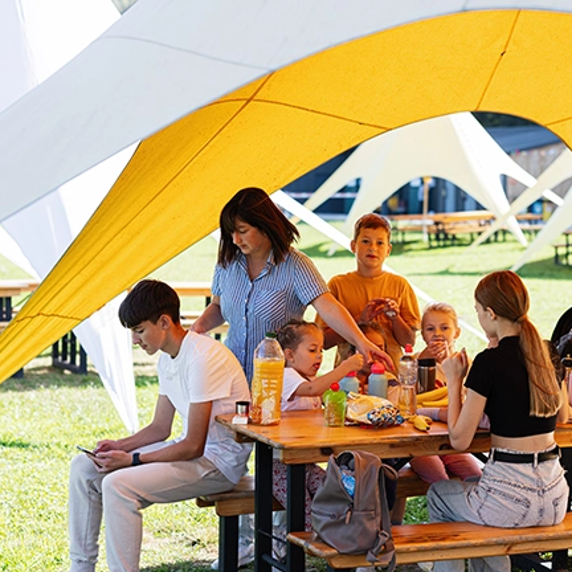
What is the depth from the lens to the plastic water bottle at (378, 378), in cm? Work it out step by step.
Opposite edges: (380, 362), (376, 397)
True size across the line of sight ≈ 13.6 cm
Apparent size = √((380 - 376)² + (397 - 362)²) = 35 px
Focal length ≈ 1190 px
Depth = focal length × true size / apparent size = 1190 × 13.6 / 35 = 462.4 cm
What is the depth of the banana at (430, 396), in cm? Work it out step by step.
Opposite edges: (416, 398), (447, 396)
True size across the line of sight ≈ 12.3 cm
Apparent size = √((447 - 416)² + (398 - 396)²) = 31 px
Depth = focal length × true size / apparent size = 1190 × 12.3 / 31 = 472.2 cm
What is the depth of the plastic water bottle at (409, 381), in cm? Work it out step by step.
Opposite edges: (408, 350), (406, 419)
True size across the line of sight ≈ 26.6 cm
Apparent size = √((408 - 406)² + (419 - 350)²) = 69 px
Depth = focal length × true size / apparent size = 1190 × 26.6 / 69 = 458.8 cm
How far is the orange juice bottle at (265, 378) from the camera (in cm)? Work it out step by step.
Opposite edges: (271, 332), (264, 425)
True size across the line of sight ≈ 33.8 cm
Apparent size = √((271 - 264)² + (425 - 332)²) = 93 px
Depth = focal length × true size / apparent size = 1190 × 33.8 / 93 = 432.5 cm
